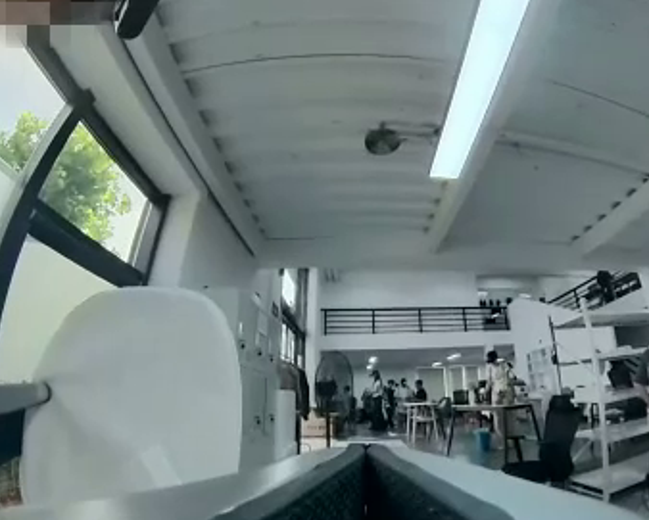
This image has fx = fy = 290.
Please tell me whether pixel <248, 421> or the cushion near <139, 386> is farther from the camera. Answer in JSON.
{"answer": "pixel <248, 421>"}

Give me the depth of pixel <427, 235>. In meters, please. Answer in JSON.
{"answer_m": 2.946}

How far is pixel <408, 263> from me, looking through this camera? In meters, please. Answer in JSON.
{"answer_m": 2.960}

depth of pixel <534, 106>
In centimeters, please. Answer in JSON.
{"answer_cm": 149.0}

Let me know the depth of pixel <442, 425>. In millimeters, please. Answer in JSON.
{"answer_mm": 4172}

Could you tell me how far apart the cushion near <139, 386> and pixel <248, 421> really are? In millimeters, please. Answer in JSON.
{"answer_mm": 1464}

